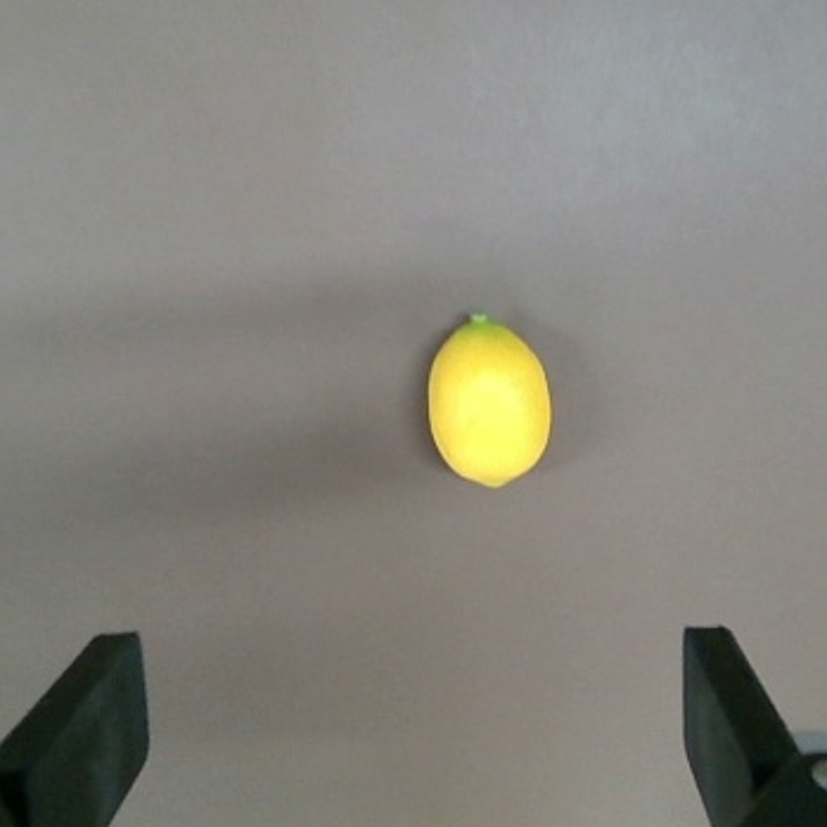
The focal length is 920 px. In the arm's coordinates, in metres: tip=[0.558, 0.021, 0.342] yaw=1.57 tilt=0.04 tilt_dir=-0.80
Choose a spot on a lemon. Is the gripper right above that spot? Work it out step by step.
Lemon: at (489, 394)
Where the gripper would land: (465, 342)
Error right in the image ≈ 0.012 m
Error up in the image ≈ -0.024 m
Image right, in the arm's axes = (cos(yaw), sin(yaw)) = (cos(1.57), sin(1.57)) = (0.001, 1.000)
Image up, in the arm's axes = (-sin(yaw), cos(yaw)) = (-1.000, 0.001)
Move = error right · image right + error up · image up = 0.012 · (0.001, 1.000) + (-0.024) · (-1.000, 0.001) = (0.024, 0.012) m
Goal = tip + move = (0.558, 0.021) + (0.024, 0.012) = (0.582, 0.033) m
Distance to move = √(0.024² + 0.012²) = 0.027 m
Lined up (within 0.02 m)? 0.027 ≥ 0.02, so no
